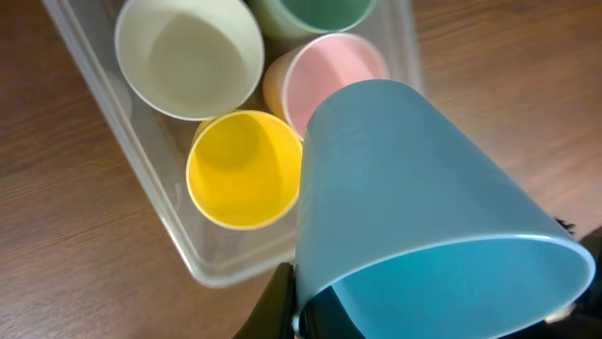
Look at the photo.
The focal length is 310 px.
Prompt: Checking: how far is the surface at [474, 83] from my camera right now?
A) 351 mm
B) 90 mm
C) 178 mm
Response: A

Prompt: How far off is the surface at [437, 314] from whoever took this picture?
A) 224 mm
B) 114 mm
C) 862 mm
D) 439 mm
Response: B

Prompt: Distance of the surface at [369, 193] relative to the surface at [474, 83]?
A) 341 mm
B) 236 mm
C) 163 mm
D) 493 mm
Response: A

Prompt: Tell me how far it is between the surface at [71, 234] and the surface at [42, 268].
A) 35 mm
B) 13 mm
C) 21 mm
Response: A

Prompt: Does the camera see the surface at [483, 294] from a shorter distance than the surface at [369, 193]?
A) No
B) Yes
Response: A

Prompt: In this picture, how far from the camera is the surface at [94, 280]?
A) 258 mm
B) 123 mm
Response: A

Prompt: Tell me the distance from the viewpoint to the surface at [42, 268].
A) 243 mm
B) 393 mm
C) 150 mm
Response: A

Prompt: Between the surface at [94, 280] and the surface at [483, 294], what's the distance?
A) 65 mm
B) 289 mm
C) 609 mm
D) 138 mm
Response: B

